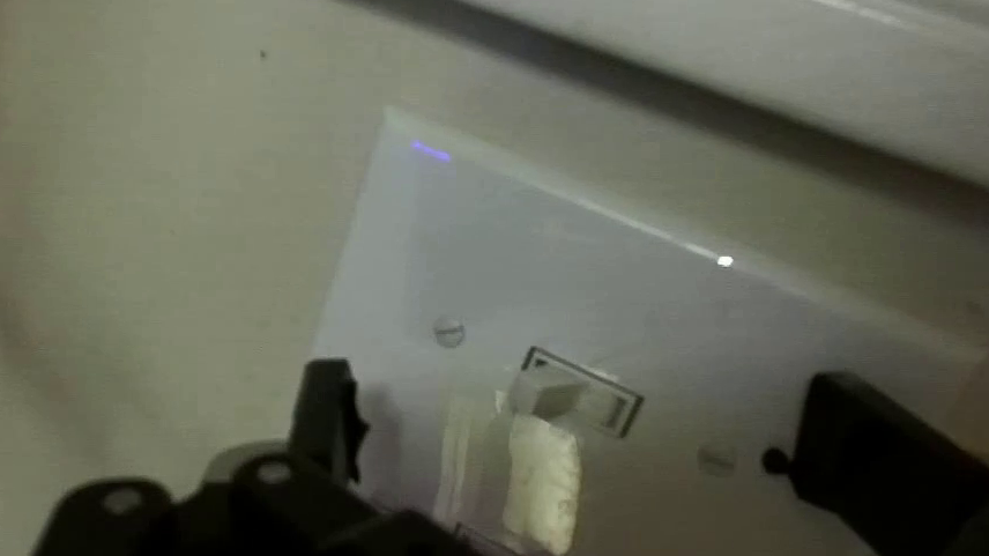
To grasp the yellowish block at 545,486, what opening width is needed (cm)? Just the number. 1.6
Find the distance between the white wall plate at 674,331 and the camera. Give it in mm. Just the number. 166
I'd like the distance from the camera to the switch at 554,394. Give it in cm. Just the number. 17.8
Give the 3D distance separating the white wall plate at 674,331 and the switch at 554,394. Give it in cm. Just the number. 2.8
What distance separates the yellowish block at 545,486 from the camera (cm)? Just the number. 18.3
